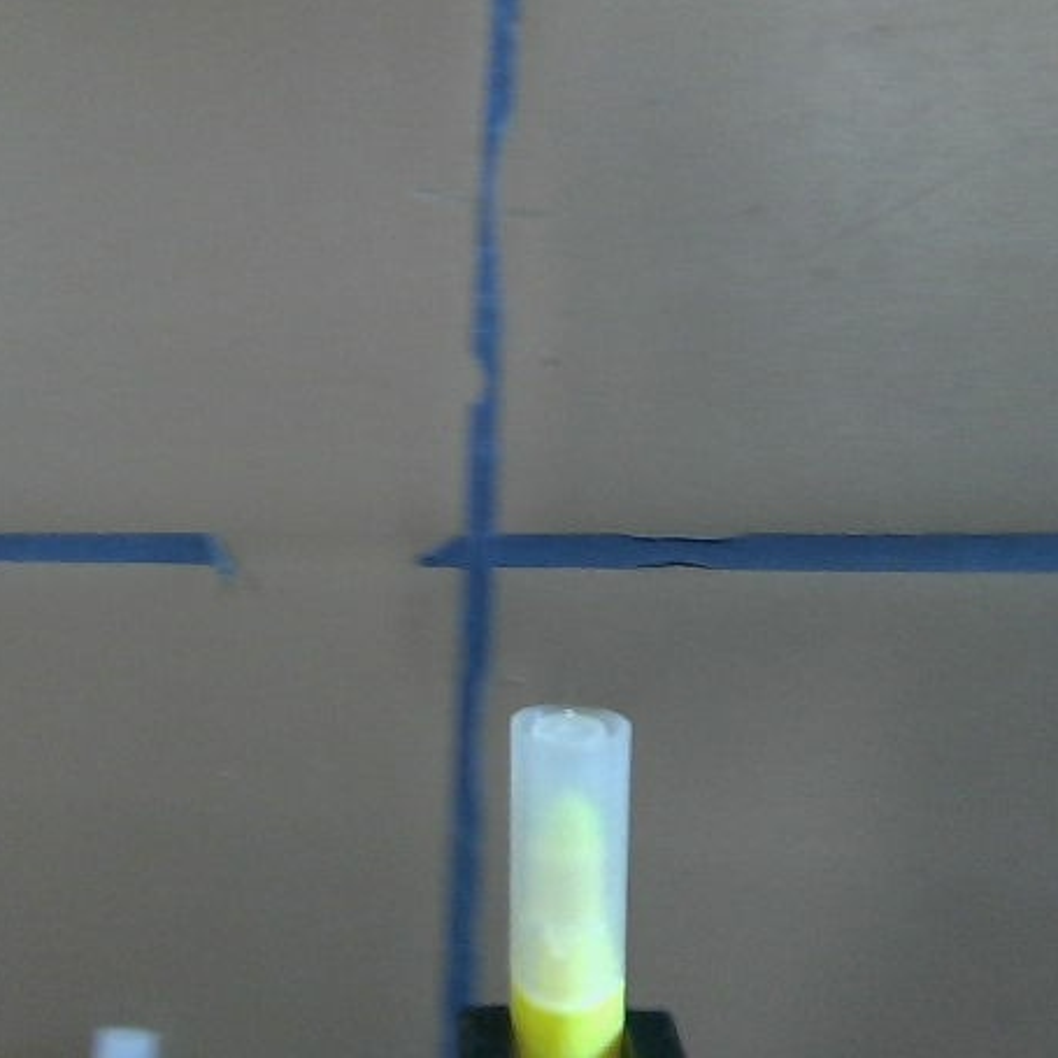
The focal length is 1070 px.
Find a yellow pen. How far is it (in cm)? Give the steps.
Position in the image: (570, 754)
Edges: (510, 881), (624, 881)
Size in pixels = 624 - 510 = 114 px
Real size ≈ 1.4 cm
Depth = focal length * real size / size in pixels = 1070 * 1.4 / 114 = 13.1 cm
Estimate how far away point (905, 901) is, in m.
0.265
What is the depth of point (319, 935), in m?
0.307
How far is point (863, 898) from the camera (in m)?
0.268
